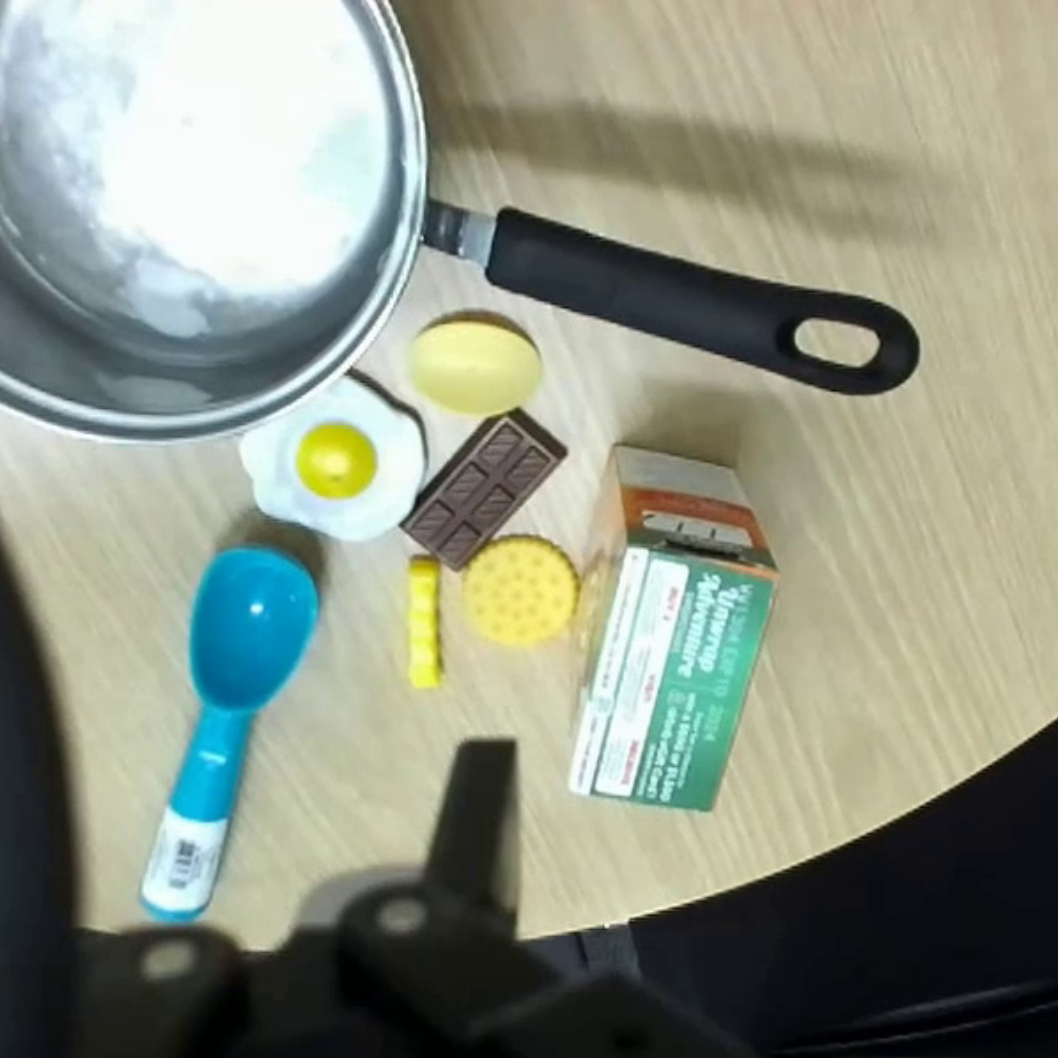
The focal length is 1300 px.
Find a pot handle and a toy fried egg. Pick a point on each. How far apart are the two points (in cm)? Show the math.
Pot handle: pixel (720, 312), depth ≈ 37.0 cm
Toy fried egg: pixel (334, 458), depth ≈ 49.9 cm
Gap in the image plane ≈ 14.0 cm
Depth gap = 49.9 − 37.0 = 12.9 cm
Total distance = √(gap in the image plane² + depth gap²) = √(14.0² + 12.9²) = 19.0 cm
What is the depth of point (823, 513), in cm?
53.2
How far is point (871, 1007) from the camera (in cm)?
94.3
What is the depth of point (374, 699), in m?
0.55
